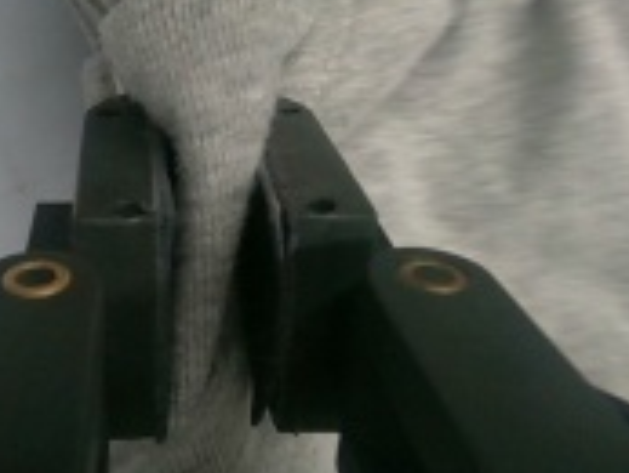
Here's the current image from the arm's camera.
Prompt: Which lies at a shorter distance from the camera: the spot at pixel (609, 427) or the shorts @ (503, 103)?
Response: The spot at pixel (609, 427).

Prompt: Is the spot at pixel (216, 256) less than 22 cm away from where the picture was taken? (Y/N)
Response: Y.

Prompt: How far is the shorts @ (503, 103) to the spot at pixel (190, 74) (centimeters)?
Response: ~7.0 cm.

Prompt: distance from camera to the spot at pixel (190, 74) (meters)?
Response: ~0.096 m.

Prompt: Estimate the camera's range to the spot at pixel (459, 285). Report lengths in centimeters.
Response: ~8.1 cm.

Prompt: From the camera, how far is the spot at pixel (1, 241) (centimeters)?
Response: ~11.8 cm.

